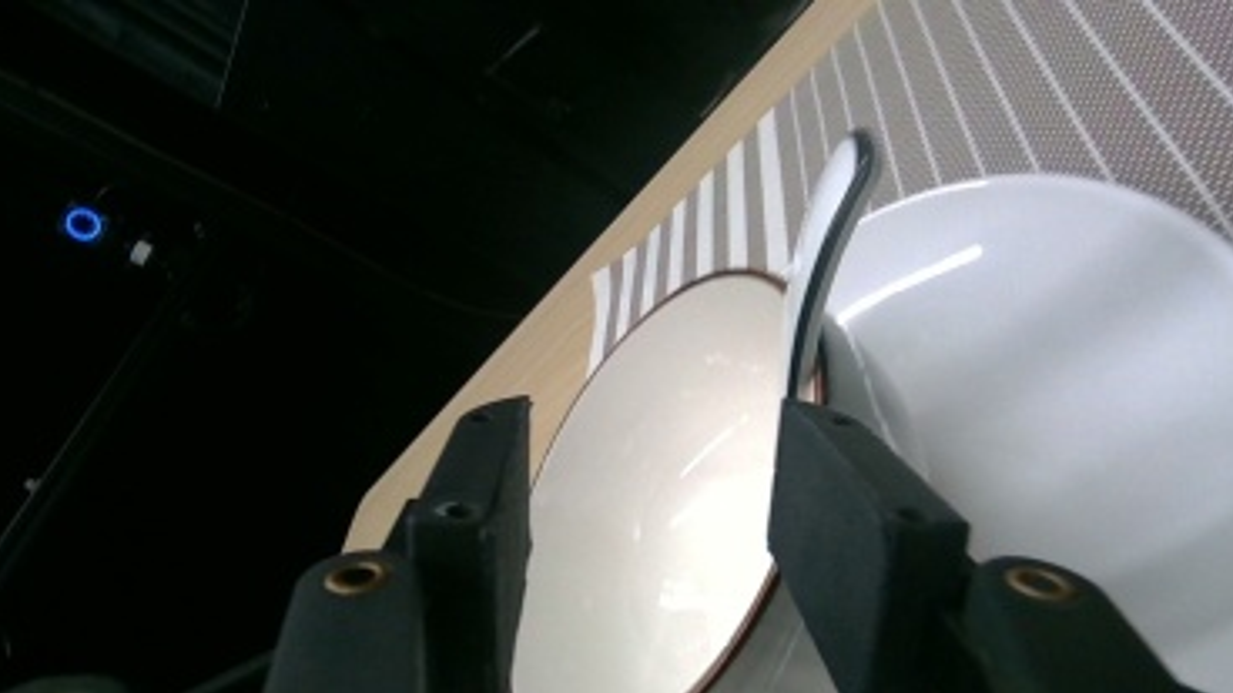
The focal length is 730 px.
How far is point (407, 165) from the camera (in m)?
1.50
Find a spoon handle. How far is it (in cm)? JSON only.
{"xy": [829, 236], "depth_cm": 11.8}
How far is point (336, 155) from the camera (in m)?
1.49
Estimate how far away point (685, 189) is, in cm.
41.5
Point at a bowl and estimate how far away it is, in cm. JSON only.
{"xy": [644, 654], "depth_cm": 18.6}
